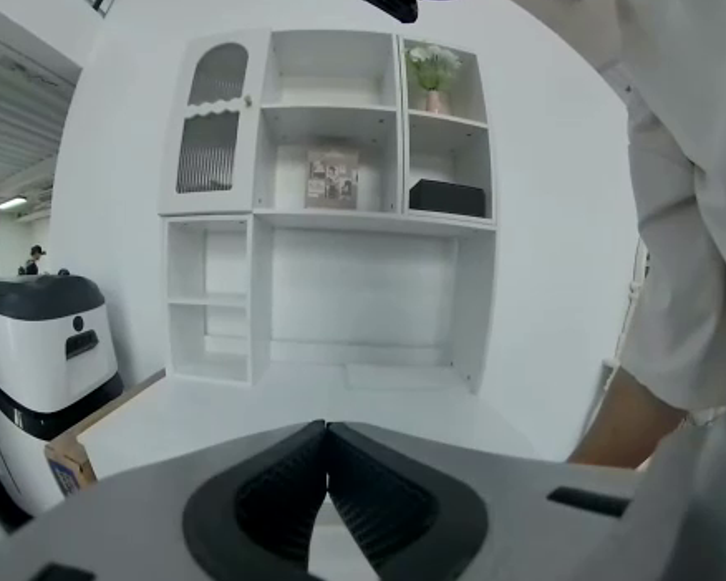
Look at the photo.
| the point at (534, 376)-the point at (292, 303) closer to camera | the point at (292, 303) |
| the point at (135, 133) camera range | 28.1 in |
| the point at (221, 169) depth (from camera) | 22.6 in |
